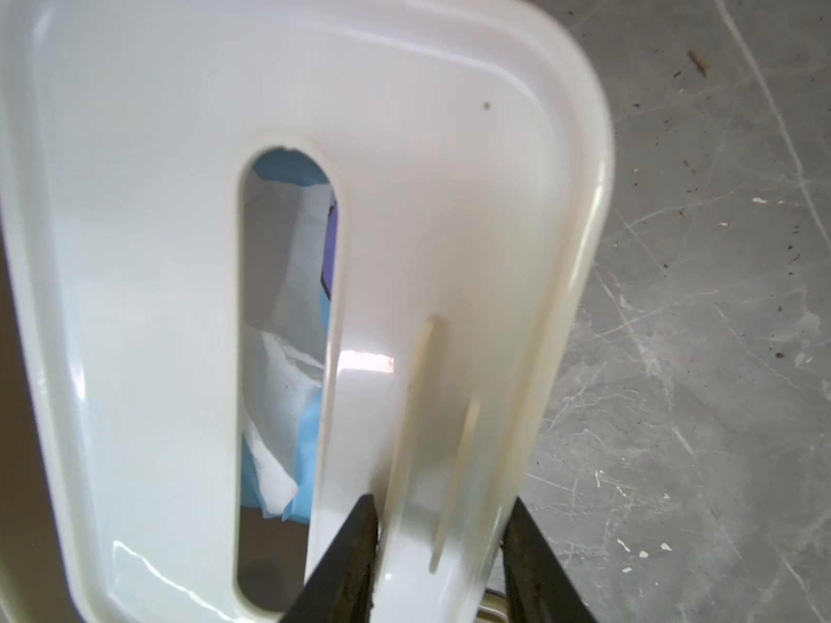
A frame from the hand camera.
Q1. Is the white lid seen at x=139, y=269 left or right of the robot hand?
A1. left

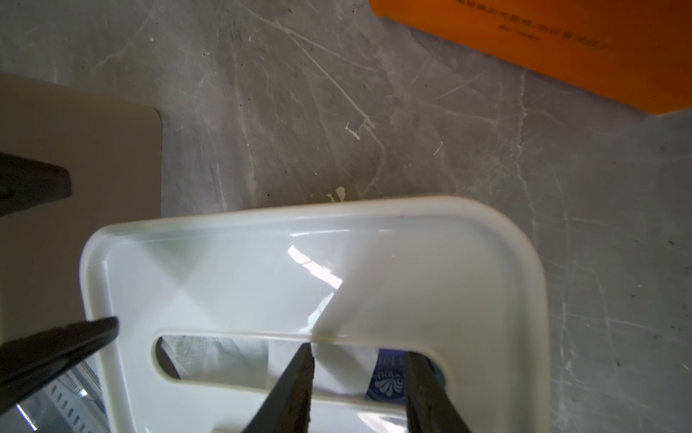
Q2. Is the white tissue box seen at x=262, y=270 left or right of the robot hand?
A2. left

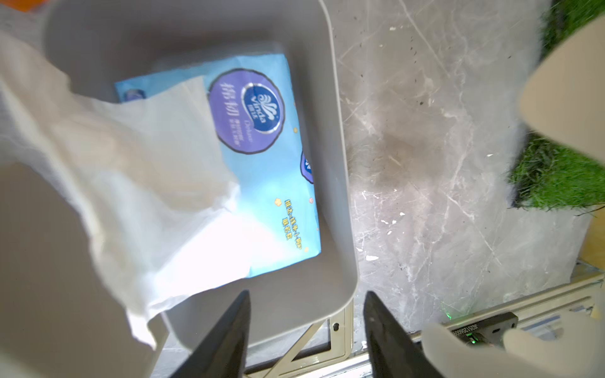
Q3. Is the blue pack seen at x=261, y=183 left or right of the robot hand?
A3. left

